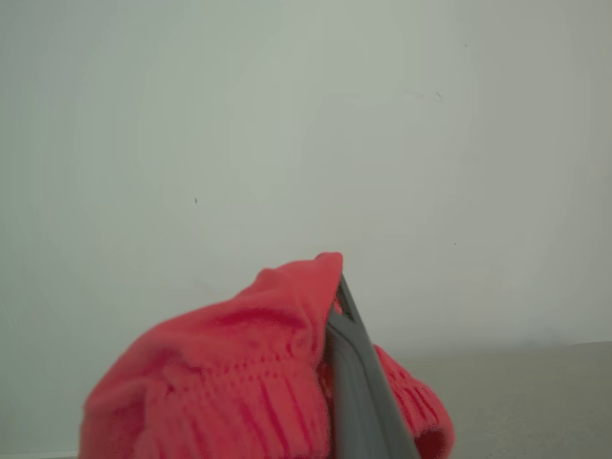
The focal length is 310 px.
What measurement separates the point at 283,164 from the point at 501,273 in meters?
0.572

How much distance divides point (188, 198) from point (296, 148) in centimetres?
20.9

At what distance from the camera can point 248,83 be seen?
53.5 centimetres

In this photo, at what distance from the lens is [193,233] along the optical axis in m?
0.564

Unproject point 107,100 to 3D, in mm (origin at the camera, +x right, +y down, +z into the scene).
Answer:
(-307, -199, 499)

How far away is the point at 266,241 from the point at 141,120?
11.09 inches

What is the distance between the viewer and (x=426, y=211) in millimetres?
643

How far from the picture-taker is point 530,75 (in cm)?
61.5

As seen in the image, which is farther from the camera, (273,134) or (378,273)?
(378,273)

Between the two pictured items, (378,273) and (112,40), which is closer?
(112,40)

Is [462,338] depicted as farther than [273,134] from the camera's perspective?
Yes

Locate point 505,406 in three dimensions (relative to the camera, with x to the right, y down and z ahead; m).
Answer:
(0.295, 0.263, 0.422)

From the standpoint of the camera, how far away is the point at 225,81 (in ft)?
1.732

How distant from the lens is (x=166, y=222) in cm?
55.2

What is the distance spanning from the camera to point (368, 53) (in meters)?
0.558

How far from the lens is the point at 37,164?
1.624 ft

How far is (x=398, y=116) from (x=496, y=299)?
50.1 cm

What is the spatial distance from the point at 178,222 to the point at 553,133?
79.3cm

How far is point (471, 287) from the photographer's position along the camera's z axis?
2.317ft

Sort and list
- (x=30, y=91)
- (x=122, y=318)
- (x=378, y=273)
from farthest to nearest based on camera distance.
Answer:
(x=378, y=273), (x=122, y=318), (x=30, y=91)

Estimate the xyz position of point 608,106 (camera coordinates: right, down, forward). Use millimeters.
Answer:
(682, -281, 664)

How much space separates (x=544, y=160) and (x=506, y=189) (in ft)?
0.362

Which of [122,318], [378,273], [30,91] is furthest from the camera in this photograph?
[378,273]
